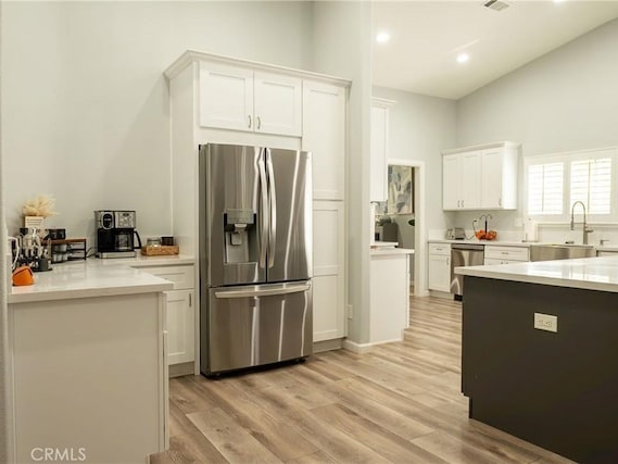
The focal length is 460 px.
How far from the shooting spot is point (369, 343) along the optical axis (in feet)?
13.6

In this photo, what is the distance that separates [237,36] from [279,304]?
2.51 m

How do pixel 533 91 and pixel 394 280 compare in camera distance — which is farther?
pixel 533 91

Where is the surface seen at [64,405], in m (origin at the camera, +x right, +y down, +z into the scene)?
(-1.00, 0.71, 1.93)

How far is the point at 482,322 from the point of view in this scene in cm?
259

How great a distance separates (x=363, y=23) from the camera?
3.96 m

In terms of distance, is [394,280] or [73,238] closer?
[73,238]

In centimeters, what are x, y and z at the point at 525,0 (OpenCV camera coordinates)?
(234, -251, 499)

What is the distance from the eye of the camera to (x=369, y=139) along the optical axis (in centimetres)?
403

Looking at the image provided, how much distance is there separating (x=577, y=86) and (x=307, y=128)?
3.99 meters

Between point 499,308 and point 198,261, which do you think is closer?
point 499,308

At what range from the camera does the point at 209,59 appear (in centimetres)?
349

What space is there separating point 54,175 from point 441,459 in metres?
3.25

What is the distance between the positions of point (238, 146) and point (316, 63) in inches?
66.8

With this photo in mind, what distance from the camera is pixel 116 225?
11.8 feet

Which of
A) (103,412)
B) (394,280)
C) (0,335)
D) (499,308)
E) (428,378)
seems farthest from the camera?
(394,280)

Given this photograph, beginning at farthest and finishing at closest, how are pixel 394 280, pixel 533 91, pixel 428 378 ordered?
pixel 533 91 → pixel 394 280 → pixel 428 378

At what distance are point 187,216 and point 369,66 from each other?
2035 mm

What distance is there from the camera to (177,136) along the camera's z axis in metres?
3.82

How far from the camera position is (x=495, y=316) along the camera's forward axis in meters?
2.52

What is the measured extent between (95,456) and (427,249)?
5875 millimetres

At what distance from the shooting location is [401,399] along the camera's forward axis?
3.00m

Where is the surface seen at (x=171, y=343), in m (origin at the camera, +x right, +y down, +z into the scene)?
(-1.01, 0.82, 3.41)
